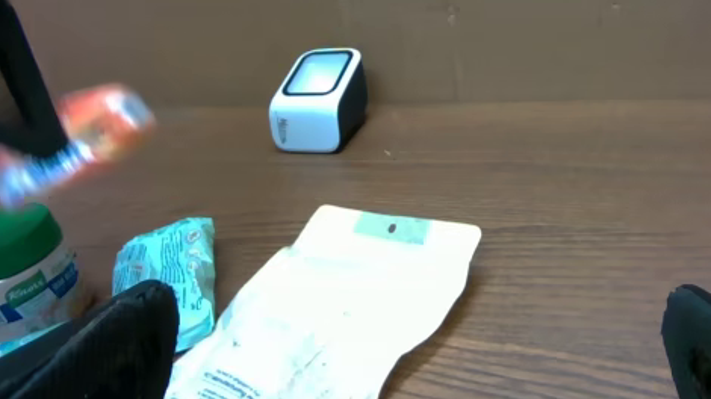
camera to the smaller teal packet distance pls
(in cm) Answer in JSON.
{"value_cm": 37.8}
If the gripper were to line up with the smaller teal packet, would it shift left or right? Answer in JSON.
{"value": "left"}
